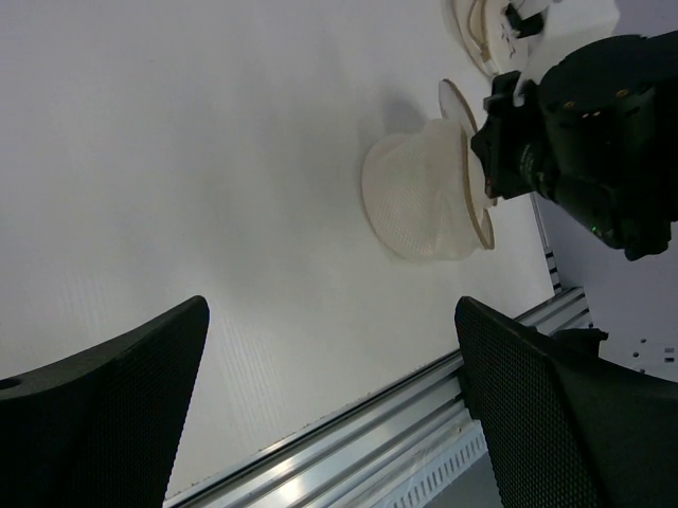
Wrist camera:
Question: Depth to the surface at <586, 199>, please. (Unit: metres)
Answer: 0.253 m

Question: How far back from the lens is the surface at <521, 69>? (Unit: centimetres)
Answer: 72.9 cm

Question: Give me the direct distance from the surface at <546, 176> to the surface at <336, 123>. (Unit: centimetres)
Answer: 26.1 cm

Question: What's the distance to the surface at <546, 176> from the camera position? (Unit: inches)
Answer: 11.2 in

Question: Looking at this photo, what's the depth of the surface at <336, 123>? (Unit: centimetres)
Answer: 47.8 cm

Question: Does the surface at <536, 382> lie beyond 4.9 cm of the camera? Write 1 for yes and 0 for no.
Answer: 1

